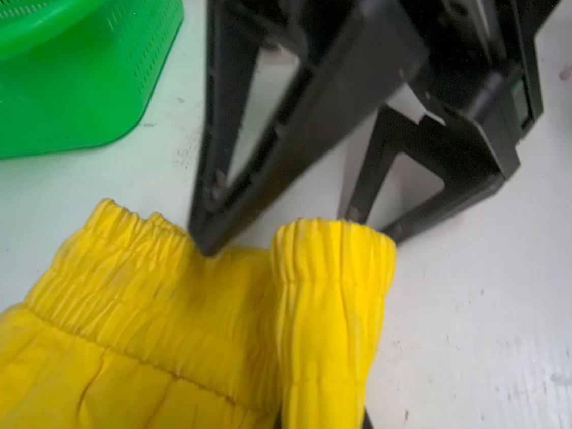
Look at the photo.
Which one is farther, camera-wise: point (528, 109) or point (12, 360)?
point (12, 360)

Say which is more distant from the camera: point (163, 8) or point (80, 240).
point (163, 8)

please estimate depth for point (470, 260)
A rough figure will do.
around 0.16 meters

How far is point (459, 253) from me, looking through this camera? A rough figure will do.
around 0.16 meters

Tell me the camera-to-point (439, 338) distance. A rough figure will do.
around 0.15 meters

